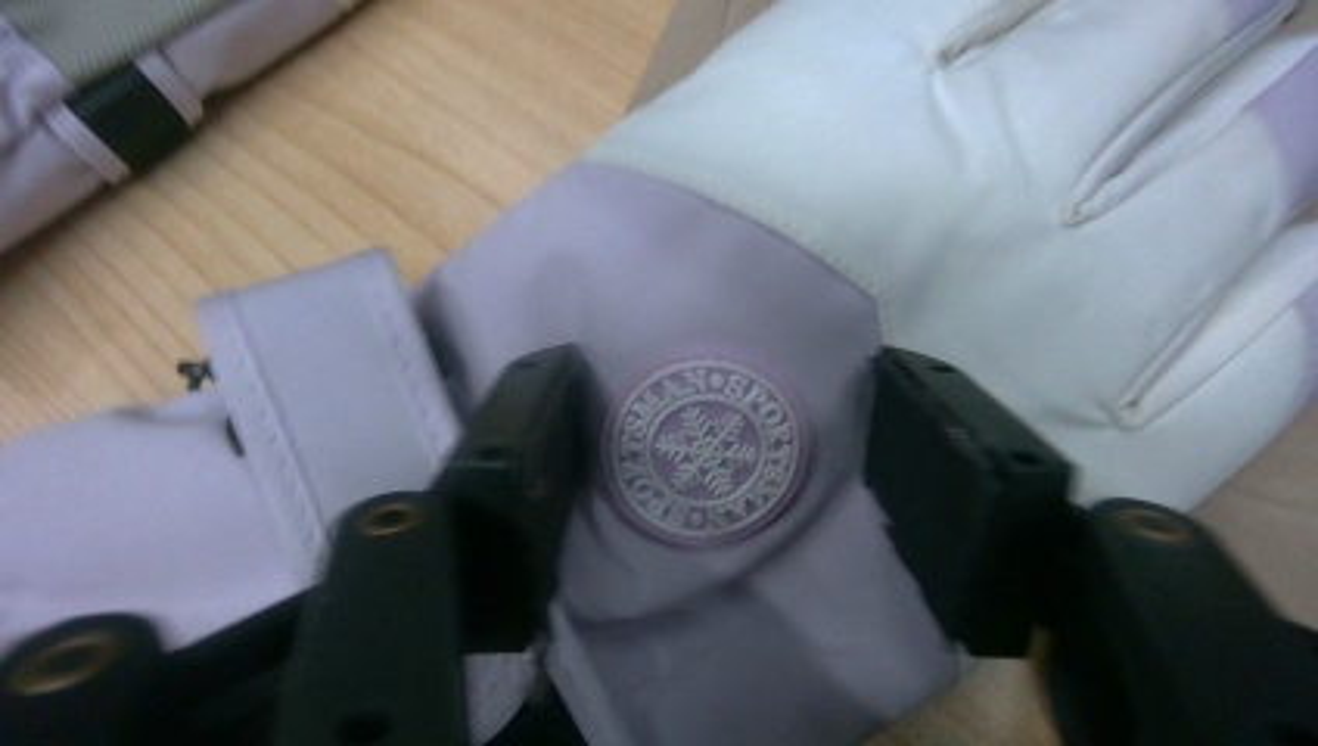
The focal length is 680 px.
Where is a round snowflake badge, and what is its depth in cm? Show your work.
Pixel: (707, 436)
Opposite edges: (610, 452), (803, 452)
Size in the image = 803 - 610 = 193 px
Actual size ≈ 2.5 cm
Depth = focal length × actual size / size in the image = 680 × 2.5 / 193 = 8.8 cm
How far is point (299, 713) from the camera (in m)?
0.044
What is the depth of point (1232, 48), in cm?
11.7
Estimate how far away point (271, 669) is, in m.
0.063
